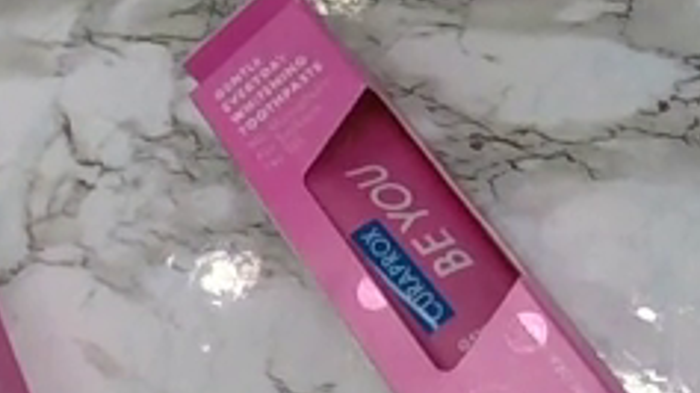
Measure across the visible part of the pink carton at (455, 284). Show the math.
Real span ≈ 3.9 cm
Opposite edges: (365, 346), (506, 249)
Span in the image = √((506 − 365)² + (346 − 249)²) = 171 px
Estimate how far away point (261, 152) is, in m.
0.280
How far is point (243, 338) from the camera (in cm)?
30.8
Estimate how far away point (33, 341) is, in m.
0.341
